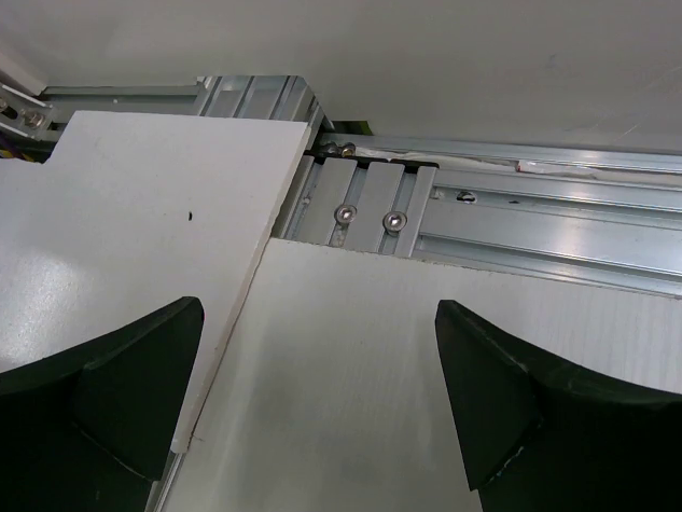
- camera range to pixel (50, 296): 10.4 inches
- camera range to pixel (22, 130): 14.4 inches
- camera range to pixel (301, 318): 8.1 inches
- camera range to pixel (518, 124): 9.1 inches
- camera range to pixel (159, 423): 4.5 inches
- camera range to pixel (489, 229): 8.3 inches
